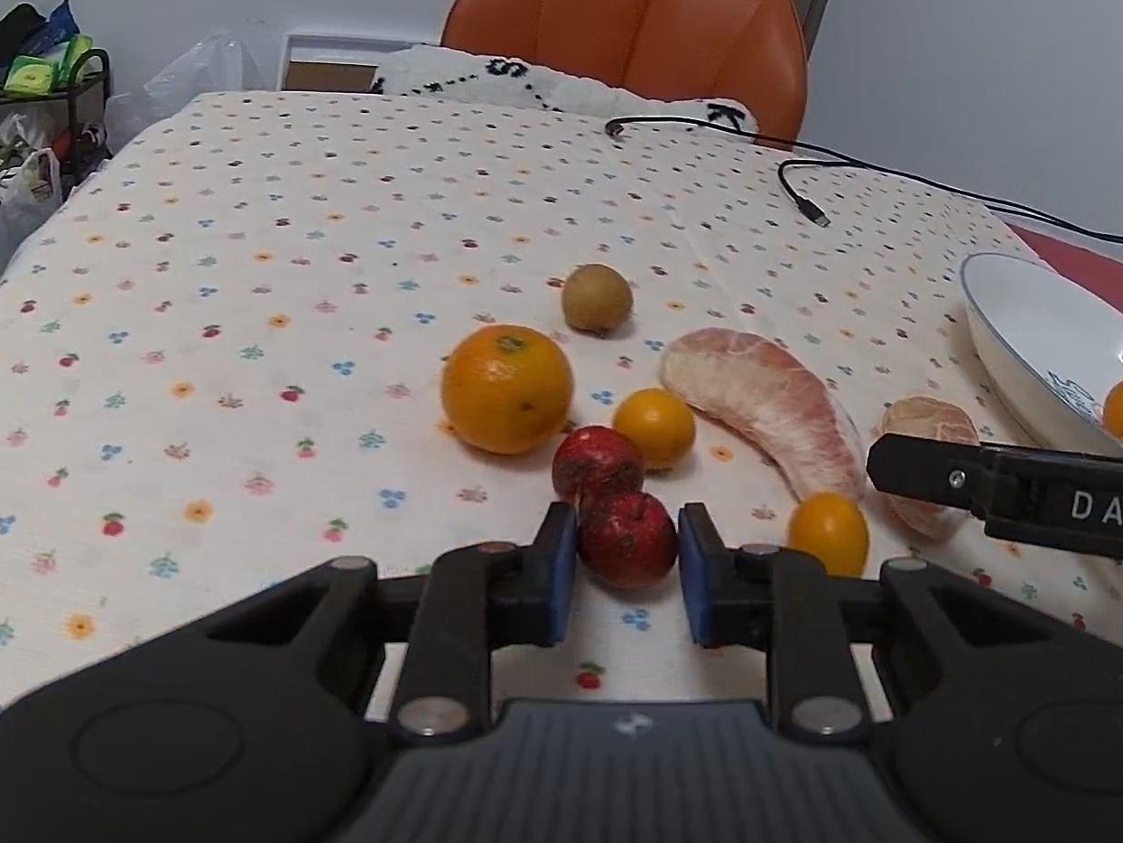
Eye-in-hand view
Input: Not the length, the width: how wide is the small orange fruit near [505, 381]?
Output: 1.5 inches.
Input: Which of the white bowl and the darker red fruit near [626, 532] is the camera farther from?
Output: The white bowl.
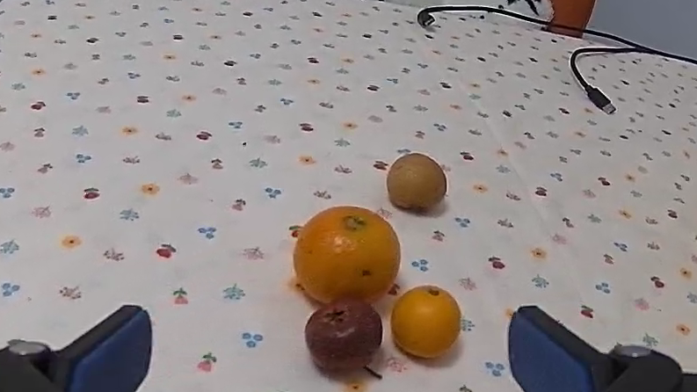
Input: Not the length, the width: how wide is the brown fruit near [416, 181]?
Output: 1.1 inches.
Input: Which of the orange fruit near [347, 249] and the brown fruit near [416, 181] is the camera farther from?
Output: The brown fruit.
